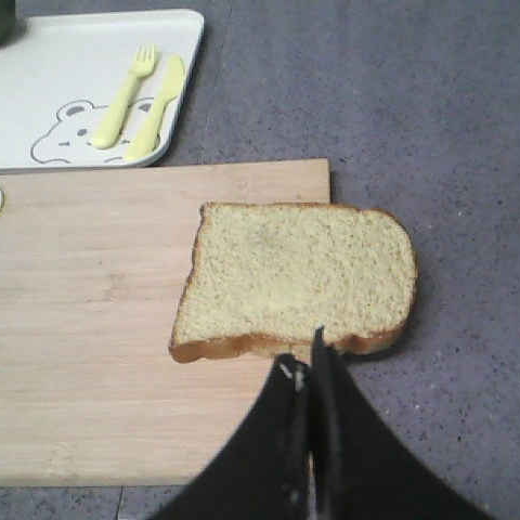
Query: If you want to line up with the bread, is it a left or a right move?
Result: left
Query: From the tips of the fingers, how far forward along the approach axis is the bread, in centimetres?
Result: 20 cm
